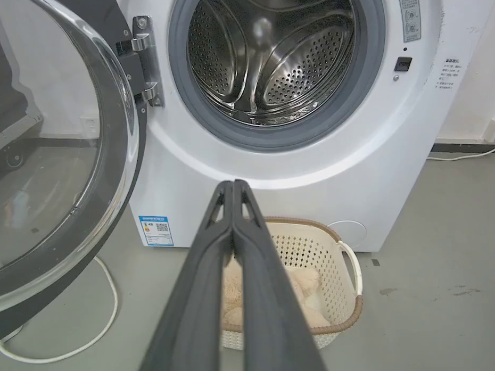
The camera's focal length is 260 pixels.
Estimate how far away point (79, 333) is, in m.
0.539
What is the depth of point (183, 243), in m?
0.666
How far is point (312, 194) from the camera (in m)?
0.551
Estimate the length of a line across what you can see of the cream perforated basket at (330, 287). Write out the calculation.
Physical size ≈ 23.2 cm
Edges: (302, 219), (347, 328)
Apparent size = sqrt((347 - 302)^2 + (328 - 219)^2) = 118 px
